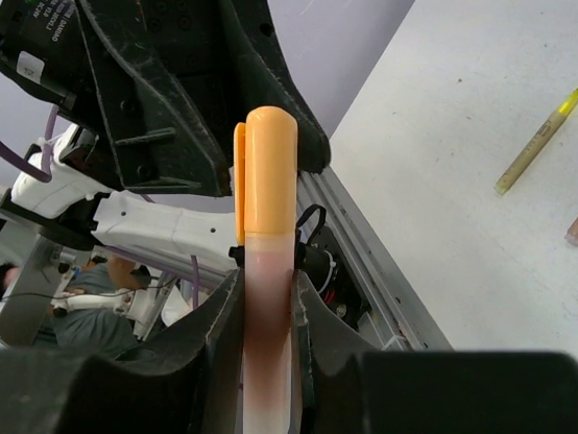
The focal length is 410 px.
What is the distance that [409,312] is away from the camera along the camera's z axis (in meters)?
0.430

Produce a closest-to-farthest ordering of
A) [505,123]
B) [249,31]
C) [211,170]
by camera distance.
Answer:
[211,170] < [249,31] < [505,123]

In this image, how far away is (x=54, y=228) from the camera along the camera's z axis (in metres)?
0.495

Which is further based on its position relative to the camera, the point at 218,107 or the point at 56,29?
the point at 56,29

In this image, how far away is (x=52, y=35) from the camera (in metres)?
0.238

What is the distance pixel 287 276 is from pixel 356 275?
1.361 ft

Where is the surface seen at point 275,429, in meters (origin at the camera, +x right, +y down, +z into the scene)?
(-0.005, 0.077, 0.144)

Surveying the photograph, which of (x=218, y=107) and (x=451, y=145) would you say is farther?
(x=451, y=145)

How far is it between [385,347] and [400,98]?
0.368 meters

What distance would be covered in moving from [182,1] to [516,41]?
391 mm

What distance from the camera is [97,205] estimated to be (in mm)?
523

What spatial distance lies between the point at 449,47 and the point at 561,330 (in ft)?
1.325

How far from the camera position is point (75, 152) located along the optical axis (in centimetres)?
33.1

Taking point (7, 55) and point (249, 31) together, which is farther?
point (7, 55)

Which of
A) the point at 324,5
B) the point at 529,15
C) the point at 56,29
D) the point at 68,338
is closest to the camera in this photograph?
the point at 56,29

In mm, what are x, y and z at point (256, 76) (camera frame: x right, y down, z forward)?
(-15, -65, 191)

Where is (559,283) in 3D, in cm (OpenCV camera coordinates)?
(20.3, 5.0, 30.2)

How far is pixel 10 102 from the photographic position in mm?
655

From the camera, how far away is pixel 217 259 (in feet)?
1.684

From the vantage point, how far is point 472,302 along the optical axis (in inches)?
14.34

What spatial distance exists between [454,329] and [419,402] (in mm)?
376

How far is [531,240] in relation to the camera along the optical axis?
1.103 ft

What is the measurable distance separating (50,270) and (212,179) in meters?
0.968
